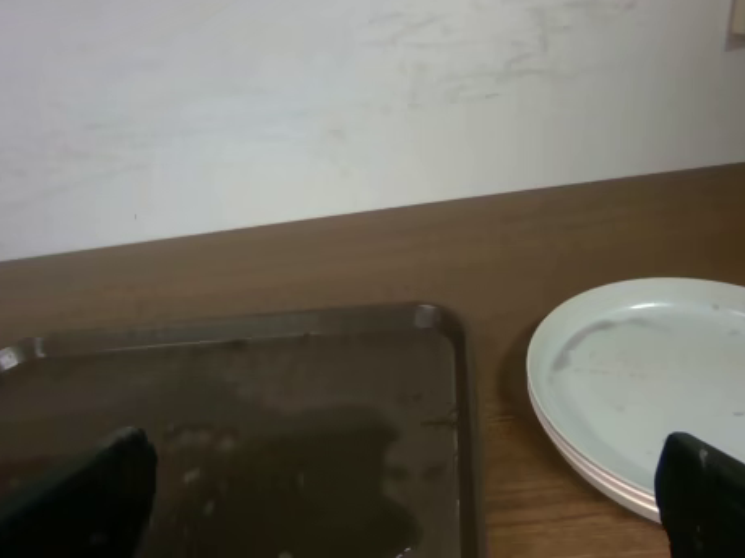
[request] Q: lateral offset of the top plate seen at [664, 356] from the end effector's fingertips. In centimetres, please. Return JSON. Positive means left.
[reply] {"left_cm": -16.6}
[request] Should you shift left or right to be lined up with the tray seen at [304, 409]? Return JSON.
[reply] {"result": "left"}
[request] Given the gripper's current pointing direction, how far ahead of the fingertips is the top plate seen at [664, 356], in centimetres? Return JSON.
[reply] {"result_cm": 21.1}
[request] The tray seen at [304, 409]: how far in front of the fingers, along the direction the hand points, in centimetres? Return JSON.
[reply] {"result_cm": 20.3}
